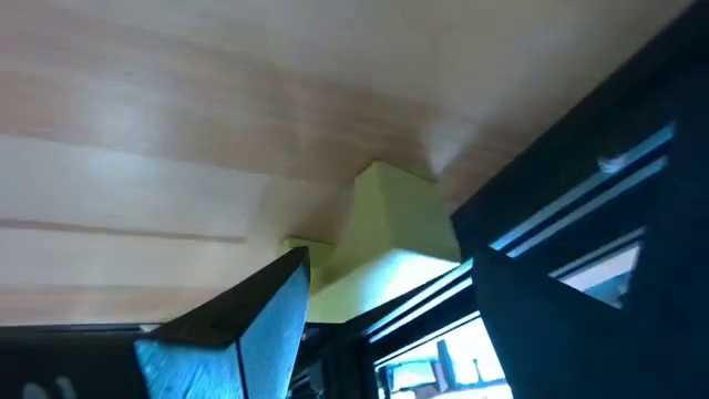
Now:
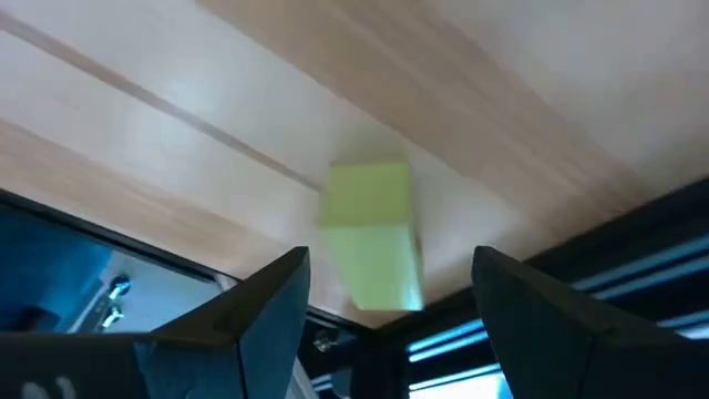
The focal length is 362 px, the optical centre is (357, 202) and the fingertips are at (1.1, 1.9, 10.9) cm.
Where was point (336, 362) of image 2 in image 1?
[309, 359]
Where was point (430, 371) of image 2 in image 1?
[390, 346]
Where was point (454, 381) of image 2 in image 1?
[412, 349]
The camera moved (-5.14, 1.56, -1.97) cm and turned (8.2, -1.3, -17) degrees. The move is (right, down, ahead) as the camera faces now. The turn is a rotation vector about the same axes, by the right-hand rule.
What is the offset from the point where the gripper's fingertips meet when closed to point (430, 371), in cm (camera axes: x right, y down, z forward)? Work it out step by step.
Match in image 1: (390, 346)
Lens distortion: small
With the camera's turn undone = (390, 346) rotated by (-8.2, 1.3, 17) degrees = (346, 415)
Shift in x = 346 - 430 = -84 px
Pixels from centre = 346 - 357 = -11 px
Depth = (focal length * move right - pixels from centre * move ahead) / shift = (362 * (-5.14) - (-11) * (-1.97)) / (-84) = (-1860.68 - 21.67) / (-84) = -1882.35 / (-84) = 22.4 cm
Right of the camera = (x - centre x) * depth / focal length = (430 - 357) * 22.4 / 362 = 4.5 cm
Down from the camera = (y - centre y) * depth / focal length = (371 - 202) * 22.4 / 362 = 10.5 cm
Offset = (right, down, depth) - fingertips = (4.5, 10.5, 22.4) - (1.1, 1.9, 10.9) = (3.4, 8.6, 11.5) cm
Between the fingers? no
